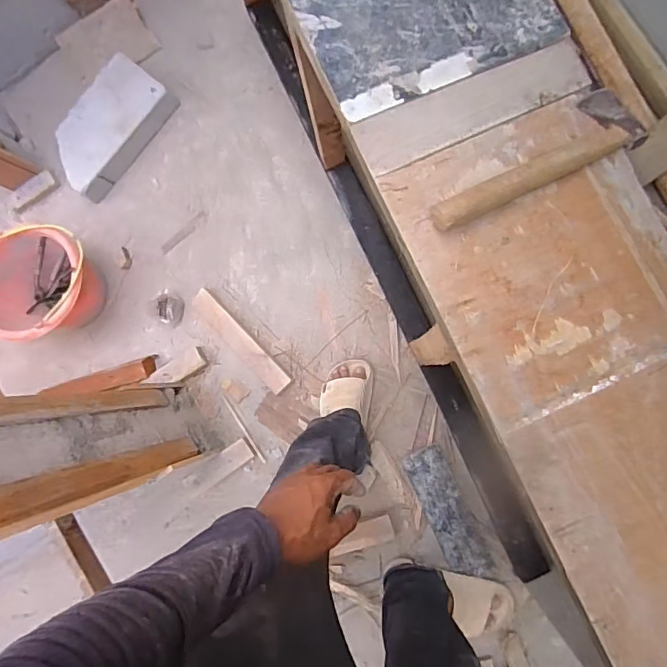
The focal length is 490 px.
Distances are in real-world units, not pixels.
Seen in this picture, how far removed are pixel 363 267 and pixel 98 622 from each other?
1.030m

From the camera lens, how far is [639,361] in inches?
23.24

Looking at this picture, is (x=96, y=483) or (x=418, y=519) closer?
(x=96, y=483)

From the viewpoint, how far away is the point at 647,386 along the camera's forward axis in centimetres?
58.4

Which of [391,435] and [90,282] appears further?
[90,282]

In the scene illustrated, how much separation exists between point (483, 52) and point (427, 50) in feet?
0.255

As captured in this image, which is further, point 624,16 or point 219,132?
point 219,132

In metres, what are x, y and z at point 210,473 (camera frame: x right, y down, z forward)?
(-0.313, 0.360, 1.283)

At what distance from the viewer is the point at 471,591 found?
1.074 m

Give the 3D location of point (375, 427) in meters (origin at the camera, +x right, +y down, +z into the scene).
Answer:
(0.106, 0.235, 1.225)

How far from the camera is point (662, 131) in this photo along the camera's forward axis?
1082mm

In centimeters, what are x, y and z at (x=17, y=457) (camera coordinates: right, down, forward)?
(-44.6, 17.6, 72.3)

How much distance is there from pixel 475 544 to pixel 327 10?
43.56 inches

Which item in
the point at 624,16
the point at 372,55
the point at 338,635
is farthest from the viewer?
the point at 624,16

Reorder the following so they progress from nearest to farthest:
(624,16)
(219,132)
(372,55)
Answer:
(372,55) < (624,16) < (219,132)

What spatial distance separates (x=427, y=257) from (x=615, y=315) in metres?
0.249

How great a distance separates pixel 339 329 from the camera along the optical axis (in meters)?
1.285

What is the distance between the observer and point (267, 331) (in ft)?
4.317

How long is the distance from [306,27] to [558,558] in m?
0.773

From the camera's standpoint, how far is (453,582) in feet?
3.531

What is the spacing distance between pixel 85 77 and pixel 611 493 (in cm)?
165.6

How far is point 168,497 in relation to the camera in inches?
54.11

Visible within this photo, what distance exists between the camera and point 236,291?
1345 mm
